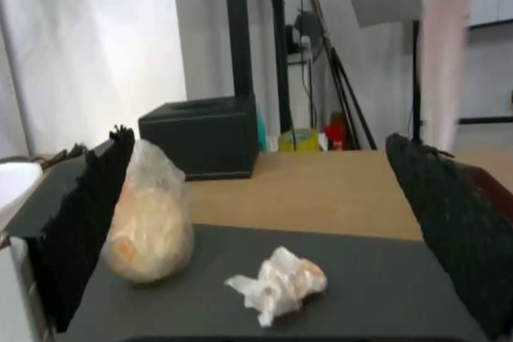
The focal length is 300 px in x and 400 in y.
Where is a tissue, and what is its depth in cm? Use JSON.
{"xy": [279, 283], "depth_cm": 25.2}
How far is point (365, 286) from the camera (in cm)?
27.7
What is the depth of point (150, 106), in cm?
71.4
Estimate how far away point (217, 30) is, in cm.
80.7
